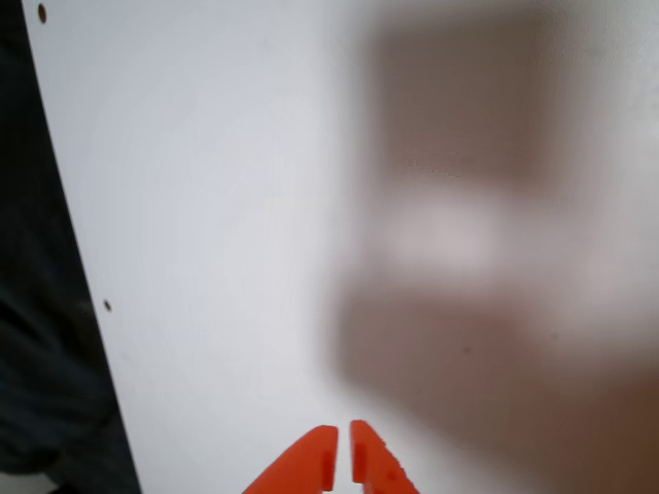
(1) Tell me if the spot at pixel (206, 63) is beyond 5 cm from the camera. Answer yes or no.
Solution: yes
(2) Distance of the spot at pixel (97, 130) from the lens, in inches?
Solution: 6.5 in
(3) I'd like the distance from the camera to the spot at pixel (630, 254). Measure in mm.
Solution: 80 mm
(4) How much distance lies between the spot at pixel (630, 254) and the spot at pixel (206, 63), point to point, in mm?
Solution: 133 mm
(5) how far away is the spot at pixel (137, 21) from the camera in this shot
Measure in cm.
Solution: 13.0 cm
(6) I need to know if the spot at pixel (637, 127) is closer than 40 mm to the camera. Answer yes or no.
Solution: no
